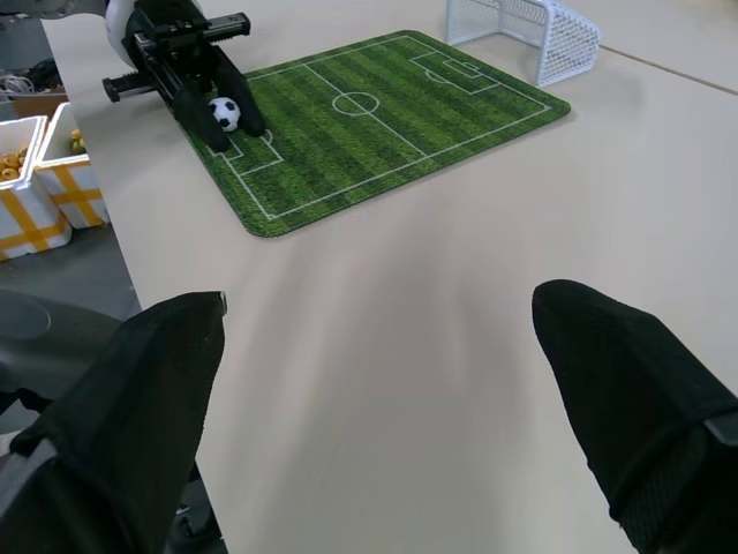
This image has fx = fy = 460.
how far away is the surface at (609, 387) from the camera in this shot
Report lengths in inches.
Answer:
Roughly 2.9 in
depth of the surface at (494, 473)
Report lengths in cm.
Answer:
Roughly 14.7 cm
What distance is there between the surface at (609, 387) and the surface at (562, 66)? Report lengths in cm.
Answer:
Roughly 34.1 cm
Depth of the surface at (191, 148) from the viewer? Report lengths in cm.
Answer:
Roughly 30.6 cm
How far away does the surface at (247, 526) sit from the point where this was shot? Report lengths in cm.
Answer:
Roughly 14.1 cm
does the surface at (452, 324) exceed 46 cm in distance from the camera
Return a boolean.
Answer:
False
